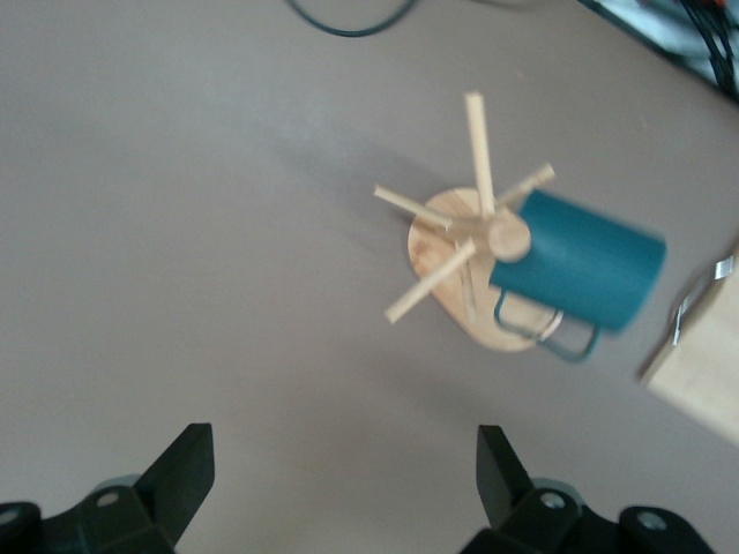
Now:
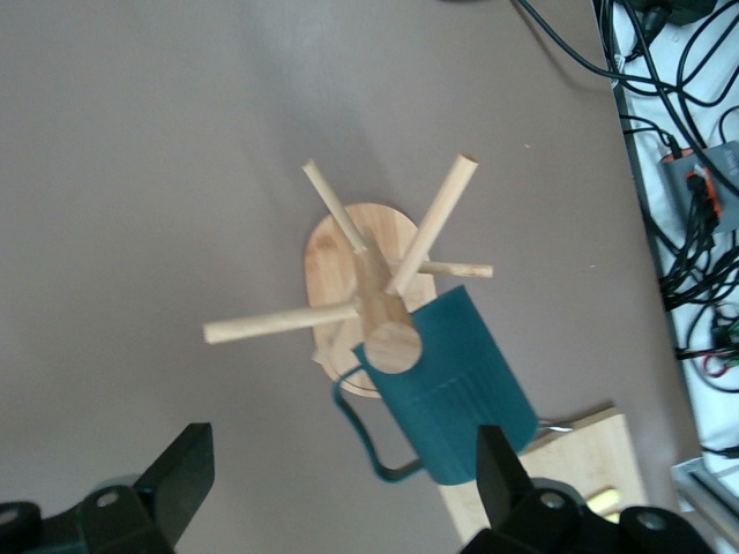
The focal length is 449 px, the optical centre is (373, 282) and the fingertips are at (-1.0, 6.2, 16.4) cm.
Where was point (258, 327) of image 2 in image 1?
[416, 294]
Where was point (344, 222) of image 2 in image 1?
[427, 212]
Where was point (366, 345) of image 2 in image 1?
[491, 247]
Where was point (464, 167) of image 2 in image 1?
[473, 102]
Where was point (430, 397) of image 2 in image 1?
[561, 266]
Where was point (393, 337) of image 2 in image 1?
[503, 232]
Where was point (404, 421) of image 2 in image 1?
[559, 301]
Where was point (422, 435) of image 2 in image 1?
[578, 300]
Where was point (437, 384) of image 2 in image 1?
[561, 253]
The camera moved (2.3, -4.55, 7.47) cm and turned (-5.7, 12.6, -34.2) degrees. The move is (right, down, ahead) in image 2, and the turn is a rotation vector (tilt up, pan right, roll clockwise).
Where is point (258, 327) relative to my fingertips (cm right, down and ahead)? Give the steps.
Same point in image 1: (416, 294)
Lens distortion: small
With the camera's turn undone = (416, 294) rotated by (5.7, -12.6, 34.2) degrees = (321, 245)
Shift in y = 245 − 327 = -82 px
Pixels from centre = 245 − 282 = -37 px
Depth = (focal length × move down − pixels from centre × move ahead) / shift = (449 × (-4.55) − (-37) × 7.47) / (-82) = (-2042.95 − (-276.39)) / (-82) = -1766.56 / (-82) = 21.5 cm
Right of the camera = (x − centre x) × depth / focal length = (258 − 373) × 21.5 / 449 = -5.5 cm
Down from the camera = (y − centre y) × depth / focal length = (327 − 282) × 21.5 / 449 = 2.2 cm
Offset = (right, down, depth) − fingertips = (-5.5, 2.2, 21.5) − (-1.0, 6.2, 16.4) = (-4.5, -4.0, 5.1) cm
Would closing now pinch that exact spot? no
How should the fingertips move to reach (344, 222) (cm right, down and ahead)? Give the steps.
Same point in image 1: (427, 212)
Lens distortion: small
With the camera's turn undone = (427, 212) rotated by (5.7, -12.6, 34.2) degrees = (377, 183)
Shift in y = 183 − 222 = -39 px
Pixels from centre = 183 − 282 = -99 px
Depth = (focal length × move down − pixels from centre × move ahead) / shift = (449 × (-4.55) − (-99) × 7.47) / (-39) = (-2042.95 − (-739.53)) / (-39) = -1303.42 / (-39) = 33.4 cm
Right of the camera = (x − centre x) × depth / focal length = (344 − 373) × 33.4 / 449 = -2.2 cm
Down from the camera = (y − centre y) × depth / focal length = (222 − 282) × 33.4 / 449 = -4.5 cm
Offset = (right, down, depth) − fingertips = (-2.2, -4.5, 33.4) − (-1.0, 6.2, 16.4) = (-1.2, -10.7, 17.0) cm
Would closing now pinch that exact spot? no
